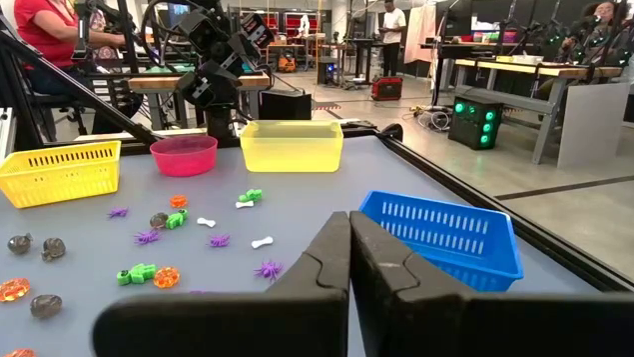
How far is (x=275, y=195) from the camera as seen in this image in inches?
19.91

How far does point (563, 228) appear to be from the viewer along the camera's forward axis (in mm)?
1952

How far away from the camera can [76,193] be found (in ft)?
1.588

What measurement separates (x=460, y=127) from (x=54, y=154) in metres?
3.504

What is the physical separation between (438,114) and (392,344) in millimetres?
4236

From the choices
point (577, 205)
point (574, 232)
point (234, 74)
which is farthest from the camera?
point (577, 205)

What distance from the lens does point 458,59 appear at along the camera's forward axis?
342.3 centimetres

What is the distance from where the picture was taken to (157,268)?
34.4 cm

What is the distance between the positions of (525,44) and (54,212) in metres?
3.920

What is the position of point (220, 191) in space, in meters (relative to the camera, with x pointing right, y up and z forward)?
(-0.156, -0.021, 0.520)

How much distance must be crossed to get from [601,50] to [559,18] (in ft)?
2.208

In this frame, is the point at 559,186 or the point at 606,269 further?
the point at 559,186

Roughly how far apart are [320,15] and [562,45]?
294.0 cm

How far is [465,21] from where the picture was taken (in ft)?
11.018

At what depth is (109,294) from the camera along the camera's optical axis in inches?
12.16

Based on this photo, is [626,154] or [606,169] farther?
[626,154]

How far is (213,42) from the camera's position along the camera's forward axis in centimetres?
54.3

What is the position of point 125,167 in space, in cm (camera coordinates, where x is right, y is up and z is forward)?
(-36.3, 2.1, 60.9)

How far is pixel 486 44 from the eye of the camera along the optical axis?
10.873ft

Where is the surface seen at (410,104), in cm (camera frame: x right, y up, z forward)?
(131.0, 103.2, 451.4)

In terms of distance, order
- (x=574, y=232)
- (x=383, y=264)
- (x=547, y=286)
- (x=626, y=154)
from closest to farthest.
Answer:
(x=383, y=264)
(x=547, y=286)
(x=574, y=232)
(x=626, y=154)

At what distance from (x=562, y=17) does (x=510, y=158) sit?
5.084 ft

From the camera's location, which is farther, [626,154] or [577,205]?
[626,154]
